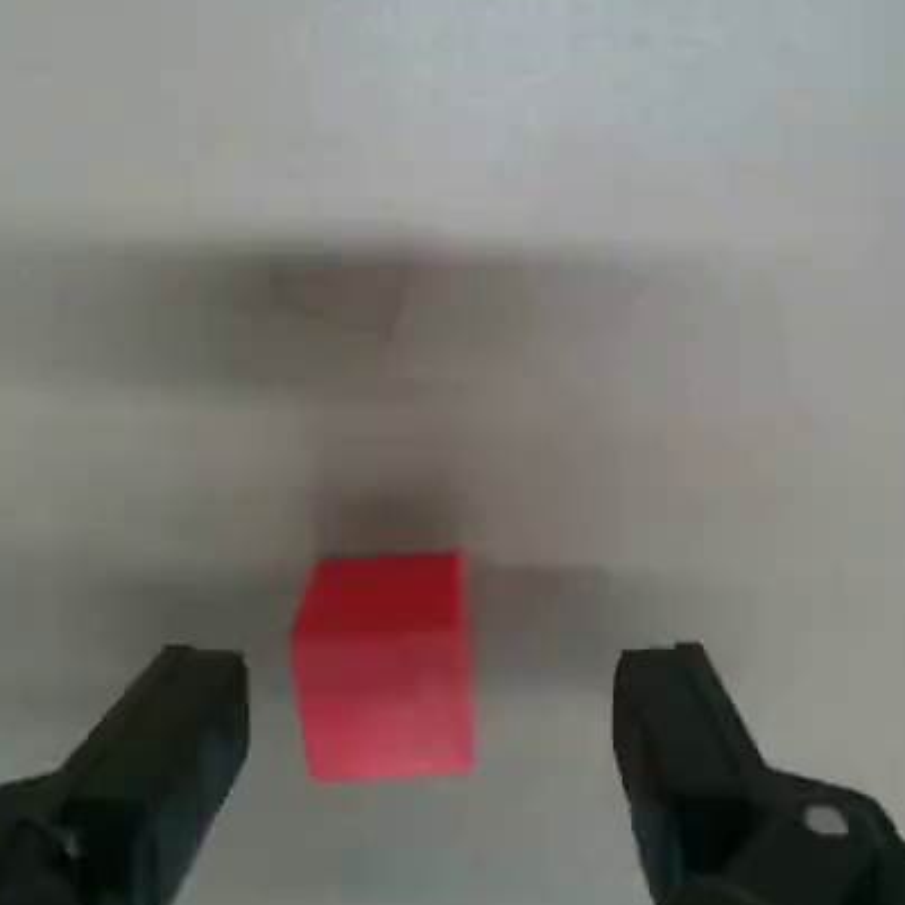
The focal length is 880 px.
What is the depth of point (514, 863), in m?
0.227
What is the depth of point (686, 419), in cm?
19.8
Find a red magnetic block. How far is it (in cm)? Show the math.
Position in the image: (378, 636)
Edge pixels: (374, 556), (388, 778)
Size in pixels = √((388 − 374)² + (778 − 556)²) = 222 px
True size ≈ 4.7 cm
Depth = focal length × true size / size in pixels = 880 × 4.7 / 222 = 18.6 cm
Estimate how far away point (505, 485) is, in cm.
20.0
